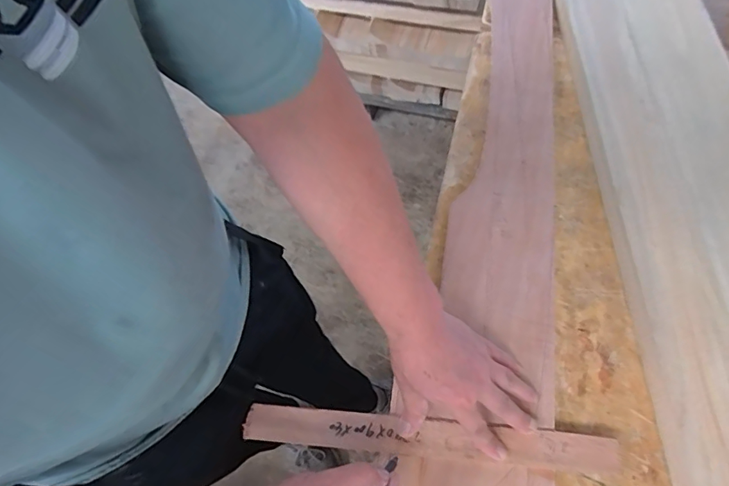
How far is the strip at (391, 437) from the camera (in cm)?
48.7
